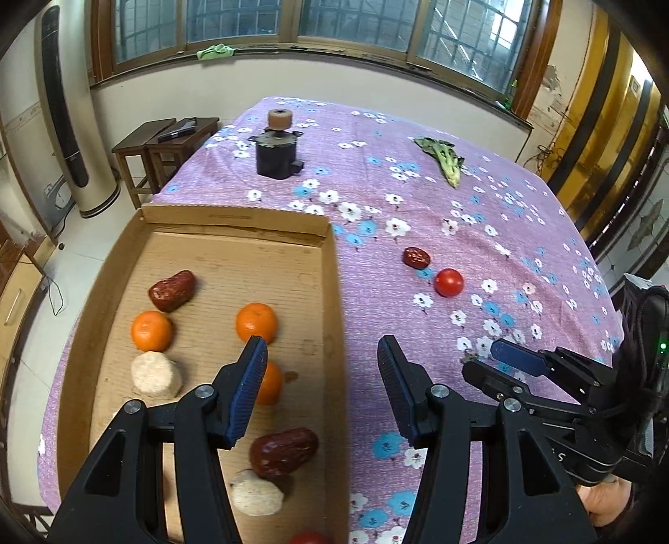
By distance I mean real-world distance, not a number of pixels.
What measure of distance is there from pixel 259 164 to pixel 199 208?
137mm

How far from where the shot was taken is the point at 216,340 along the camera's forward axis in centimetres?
18.9

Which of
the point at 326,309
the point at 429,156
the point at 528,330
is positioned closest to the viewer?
the point at 326,309

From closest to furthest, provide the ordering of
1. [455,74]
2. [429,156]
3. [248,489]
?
[248,489]
[429,156]
[455,74]

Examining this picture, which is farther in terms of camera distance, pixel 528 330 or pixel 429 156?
pixel 429 156

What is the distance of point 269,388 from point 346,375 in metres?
0.05

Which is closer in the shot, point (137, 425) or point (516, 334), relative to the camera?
point (137, 425)

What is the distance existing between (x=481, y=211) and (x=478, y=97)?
1089 mm

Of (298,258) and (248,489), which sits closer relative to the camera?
(248,489)

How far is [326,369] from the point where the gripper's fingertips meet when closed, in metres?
0.07

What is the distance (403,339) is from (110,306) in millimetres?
268

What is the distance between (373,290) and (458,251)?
13.1 cm

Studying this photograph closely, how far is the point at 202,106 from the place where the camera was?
110.6cm

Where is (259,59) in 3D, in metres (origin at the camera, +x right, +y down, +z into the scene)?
(-0.306, -1.053, 0.907)

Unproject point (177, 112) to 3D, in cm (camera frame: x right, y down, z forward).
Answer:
(-85.2, -95.3, 111.7)

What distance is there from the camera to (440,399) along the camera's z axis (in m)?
0.07

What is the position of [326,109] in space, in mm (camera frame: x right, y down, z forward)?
(11, -409, 545)

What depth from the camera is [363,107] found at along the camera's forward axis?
1084 millimetres

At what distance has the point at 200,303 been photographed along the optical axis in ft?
0.67

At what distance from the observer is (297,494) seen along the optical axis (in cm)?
13.0

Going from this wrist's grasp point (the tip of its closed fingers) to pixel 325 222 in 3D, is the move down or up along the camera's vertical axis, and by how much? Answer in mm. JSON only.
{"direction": "up", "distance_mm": 84}

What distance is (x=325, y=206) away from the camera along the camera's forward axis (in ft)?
0.99

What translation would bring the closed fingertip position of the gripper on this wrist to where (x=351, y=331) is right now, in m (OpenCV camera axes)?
(0.026, 0.014, 0.088)

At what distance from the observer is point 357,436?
0.16 m

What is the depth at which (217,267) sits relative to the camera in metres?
0.23

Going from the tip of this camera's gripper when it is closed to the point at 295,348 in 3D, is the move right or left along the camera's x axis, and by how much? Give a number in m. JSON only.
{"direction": "left", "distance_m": 0.021}

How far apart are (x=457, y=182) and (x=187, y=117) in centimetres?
147.9
